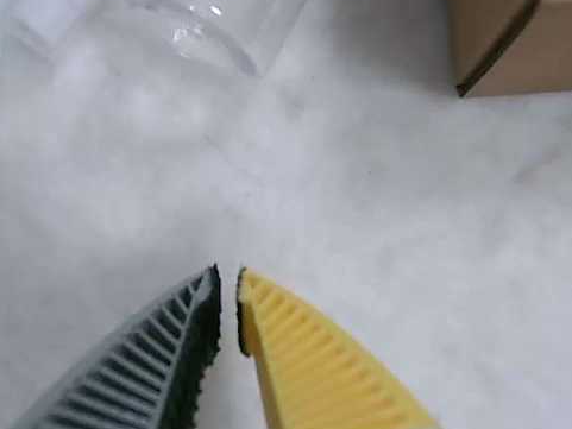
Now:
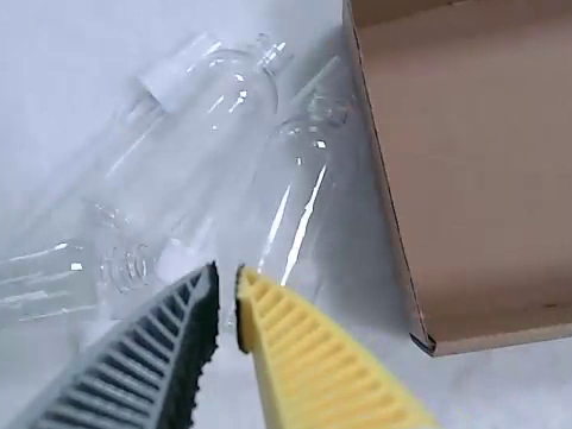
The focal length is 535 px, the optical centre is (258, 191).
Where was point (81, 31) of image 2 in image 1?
out of view
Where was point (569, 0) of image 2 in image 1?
out of view
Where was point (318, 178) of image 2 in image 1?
out of view
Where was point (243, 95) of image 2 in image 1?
out of view
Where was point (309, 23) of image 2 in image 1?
out of view
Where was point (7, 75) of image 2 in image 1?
out of view
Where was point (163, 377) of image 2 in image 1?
on the gripper
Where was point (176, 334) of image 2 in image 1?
on the gripper
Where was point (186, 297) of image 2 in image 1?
on the gripper
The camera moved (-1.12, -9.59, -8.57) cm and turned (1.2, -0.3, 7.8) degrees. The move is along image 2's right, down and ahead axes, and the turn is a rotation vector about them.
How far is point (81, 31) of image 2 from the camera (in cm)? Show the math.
Same point in image 1: out of view, so can't triangulate
Estimated depth ≈ 29.0 cm
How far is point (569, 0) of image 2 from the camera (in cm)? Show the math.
Same point in image 1: out of view, so can't triangulate
Estimated depth ≈ 26.1 cm
